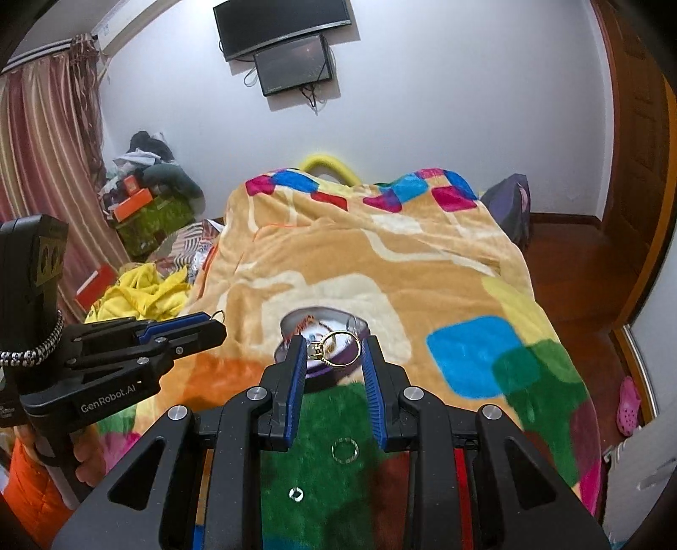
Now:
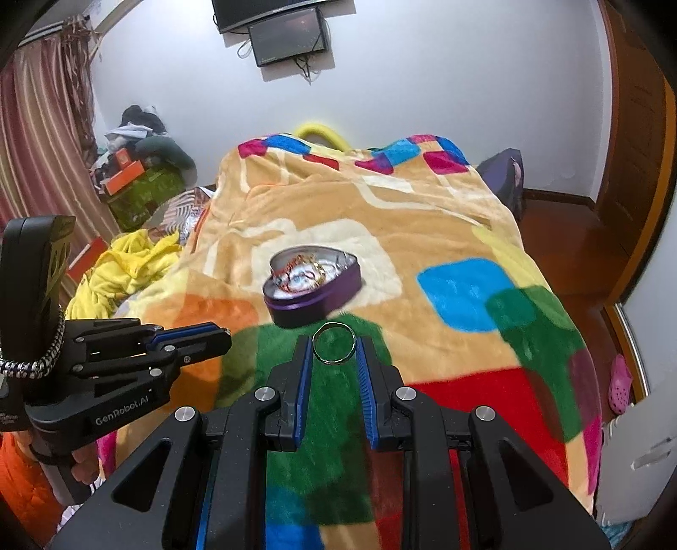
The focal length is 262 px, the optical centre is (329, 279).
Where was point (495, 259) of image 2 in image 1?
[504, 316]
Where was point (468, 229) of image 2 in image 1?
[478, 281]
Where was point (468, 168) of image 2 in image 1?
[476, 203]
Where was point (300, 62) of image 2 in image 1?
[306, 91]
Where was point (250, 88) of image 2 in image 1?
[257, 118]
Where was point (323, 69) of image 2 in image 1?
[329, 98]
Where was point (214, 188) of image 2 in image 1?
[222, 223]
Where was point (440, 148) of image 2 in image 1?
[448, 183]
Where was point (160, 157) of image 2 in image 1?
[169, 185]
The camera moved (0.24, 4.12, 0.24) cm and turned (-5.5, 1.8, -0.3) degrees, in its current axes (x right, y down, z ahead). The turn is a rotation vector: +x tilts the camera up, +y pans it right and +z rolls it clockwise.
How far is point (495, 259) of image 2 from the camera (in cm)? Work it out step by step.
In image 1: (504, 316)
Lens distortion: too large to triangulate
Depth ≈ 25.8 cm
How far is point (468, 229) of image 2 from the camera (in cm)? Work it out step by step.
In image 1: (478, 281)
Lens distortion: too large to triangulate
Depth ≈ 30.9 cm
